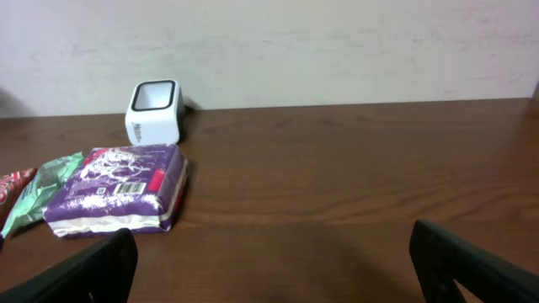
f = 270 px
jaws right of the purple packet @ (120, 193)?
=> yep
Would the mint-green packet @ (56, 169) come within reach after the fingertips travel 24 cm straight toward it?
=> nope
